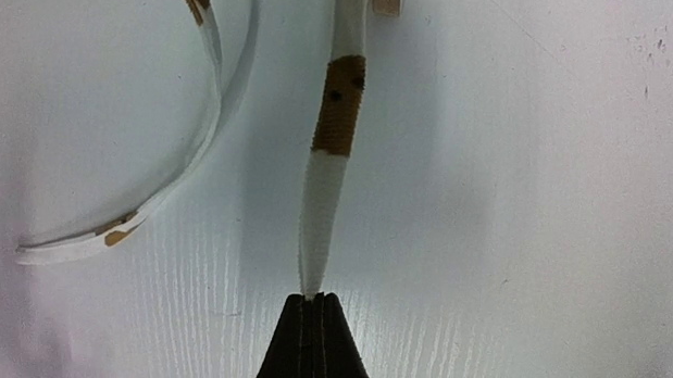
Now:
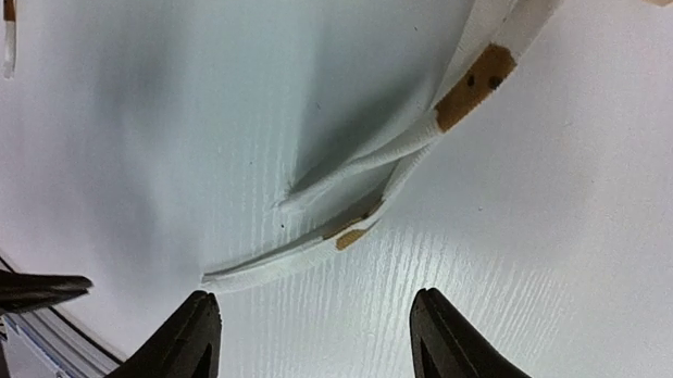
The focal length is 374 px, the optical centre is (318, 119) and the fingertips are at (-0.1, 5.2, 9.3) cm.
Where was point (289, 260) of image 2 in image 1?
[72, 246]
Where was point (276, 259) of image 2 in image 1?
[65, 243]
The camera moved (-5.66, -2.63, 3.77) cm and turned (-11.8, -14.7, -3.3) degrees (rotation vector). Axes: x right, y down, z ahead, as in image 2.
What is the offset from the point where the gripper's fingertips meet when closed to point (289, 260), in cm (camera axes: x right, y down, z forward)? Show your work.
Same point in image 1: (72, 246)
Lens distortion: too large to triangulate
Estimated depth ≈ 15.9 cm
Right of the camera ≈ -1.3 cm
Down from the camera ≈ 6.3 cm
From the fingertips = (right, down, depth) - fingertips = (-1.3, 6.3, 15.9) - (-0.1, 5.2, 9.3) = (-1.2, 1.1, 6.6) cm
Would the fingertips close on that exact spot? no
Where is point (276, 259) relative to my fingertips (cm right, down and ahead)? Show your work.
Same point in image 1: (65, 243)
Lens distortion: too large to triangulate
Estimated depth ≈ 16.1 cm
Right of the camera ≈ -1.9 cm
Down from the camera ≈ 6.4 cm
From the fingertips = (right, down, depth) - fingertips = (-1.9, 6.4, 16.1) - (-0.1, 5.2, 9.3) = (-1.8, 1.2, 6.8) cm
Would the fingertips close on that exact spot? no
